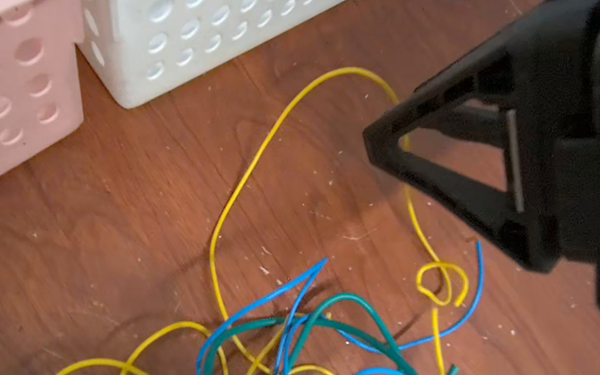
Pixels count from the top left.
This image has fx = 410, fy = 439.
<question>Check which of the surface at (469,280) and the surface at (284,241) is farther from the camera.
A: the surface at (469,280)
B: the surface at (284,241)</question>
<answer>A</answer>
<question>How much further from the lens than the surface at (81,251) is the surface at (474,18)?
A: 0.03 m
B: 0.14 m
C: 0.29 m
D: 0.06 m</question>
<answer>B</answer>
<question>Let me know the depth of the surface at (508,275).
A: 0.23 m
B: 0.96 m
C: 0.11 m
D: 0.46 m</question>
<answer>A</answer>
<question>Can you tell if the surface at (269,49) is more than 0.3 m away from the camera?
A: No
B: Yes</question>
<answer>A</answer>
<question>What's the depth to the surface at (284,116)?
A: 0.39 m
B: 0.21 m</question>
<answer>B</answer>
